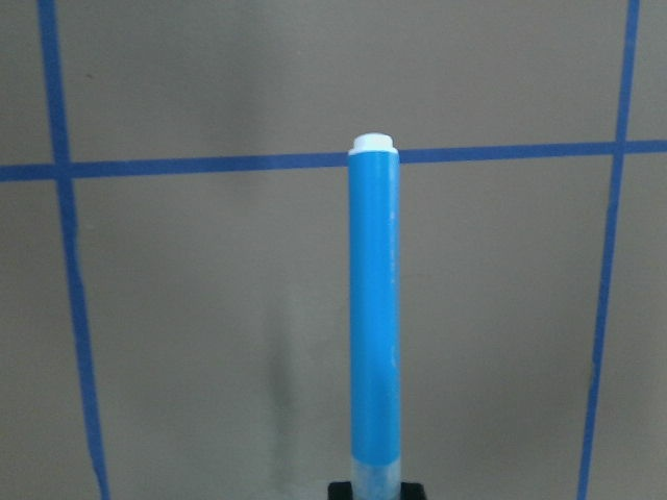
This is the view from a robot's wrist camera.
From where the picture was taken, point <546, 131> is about 35.8 centimetres away.
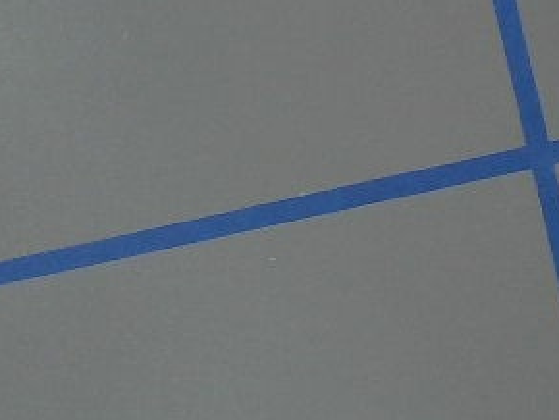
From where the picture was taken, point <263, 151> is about 37.8 centimetres away.
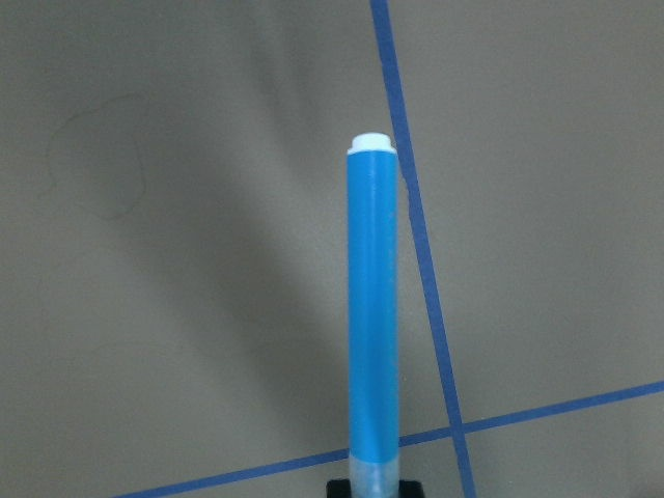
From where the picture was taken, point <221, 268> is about 33.7 centimetres away.
